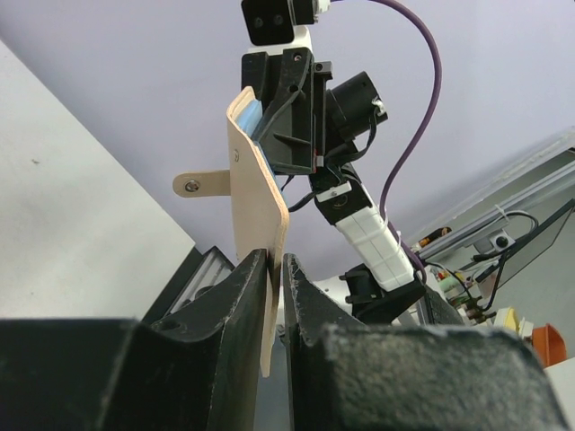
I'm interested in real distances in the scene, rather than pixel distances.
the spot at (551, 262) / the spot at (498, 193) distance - 282 cm
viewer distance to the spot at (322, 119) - 30 cm
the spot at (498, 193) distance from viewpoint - 82 cm
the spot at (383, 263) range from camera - 50 cm
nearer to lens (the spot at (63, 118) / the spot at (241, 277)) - The spot at (241, 277)
